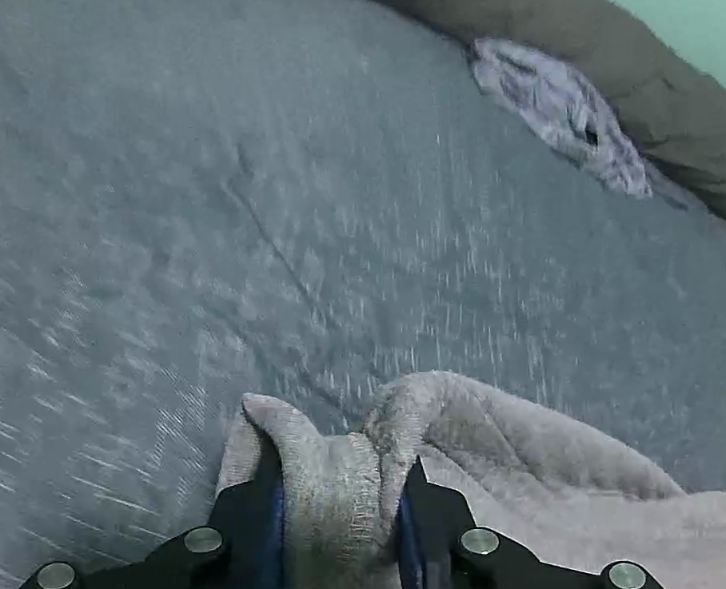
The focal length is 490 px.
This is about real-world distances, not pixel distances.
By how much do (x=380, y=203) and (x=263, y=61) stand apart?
0.172 m

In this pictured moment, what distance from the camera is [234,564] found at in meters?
0.073

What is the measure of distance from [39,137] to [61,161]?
29mm

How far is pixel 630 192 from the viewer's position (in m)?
0.569

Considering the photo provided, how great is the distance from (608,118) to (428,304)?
53.8 cm

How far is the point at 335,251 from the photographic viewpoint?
10.60 inches

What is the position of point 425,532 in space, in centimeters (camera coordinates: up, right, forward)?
(-4.5, 1.2, 8.4)

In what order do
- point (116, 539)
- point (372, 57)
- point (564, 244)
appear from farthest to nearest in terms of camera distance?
point (372, 57) > point (564, 244) > point (116, 539)

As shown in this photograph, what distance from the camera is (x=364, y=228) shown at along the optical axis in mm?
291

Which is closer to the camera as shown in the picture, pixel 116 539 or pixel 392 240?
pixel 116 539

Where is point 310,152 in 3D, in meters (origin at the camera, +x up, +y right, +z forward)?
(0.095, -0.034, 0.315)

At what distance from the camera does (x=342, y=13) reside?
0.507 metres

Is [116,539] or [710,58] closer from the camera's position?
[116,539]

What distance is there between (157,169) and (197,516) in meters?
0.185

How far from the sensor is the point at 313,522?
0.104m

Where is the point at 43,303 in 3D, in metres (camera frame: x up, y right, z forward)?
(-0.003, -0.136, 0.176)

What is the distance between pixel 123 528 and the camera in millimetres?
141

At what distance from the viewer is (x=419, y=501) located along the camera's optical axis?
0.095 meters

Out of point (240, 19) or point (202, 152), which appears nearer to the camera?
point (202, 152)

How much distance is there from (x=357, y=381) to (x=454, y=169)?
0.746ft

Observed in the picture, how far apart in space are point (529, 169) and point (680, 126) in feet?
1.523

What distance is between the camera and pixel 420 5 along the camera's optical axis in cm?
56.0

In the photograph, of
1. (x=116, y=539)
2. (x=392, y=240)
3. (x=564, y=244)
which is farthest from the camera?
(x=564, y=244)
